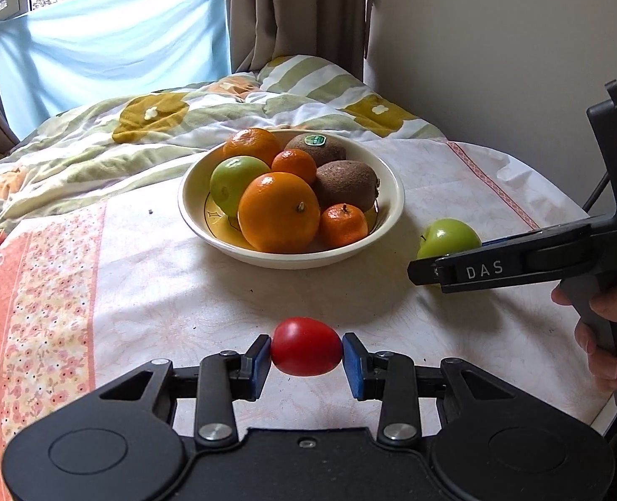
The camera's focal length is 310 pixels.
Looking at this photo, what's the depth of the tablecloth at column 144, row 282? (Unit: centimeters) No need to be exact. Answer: approx. 23 centimeters
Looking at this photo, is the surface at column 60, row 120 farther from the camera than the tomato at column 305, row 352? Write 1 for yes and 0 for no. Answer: 1
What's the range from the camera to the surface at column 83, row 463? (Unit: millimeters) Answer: approx. 39 millimeters
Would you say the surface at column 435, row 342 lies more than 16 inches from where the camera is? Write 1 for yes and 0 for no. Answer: 0
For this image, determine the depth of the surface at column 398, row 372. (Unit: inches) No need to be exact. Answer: approx. 4 inches
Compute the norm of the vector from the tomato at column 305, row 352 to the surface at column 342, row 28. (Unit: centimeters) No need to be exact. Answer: approx. 148 centimeters
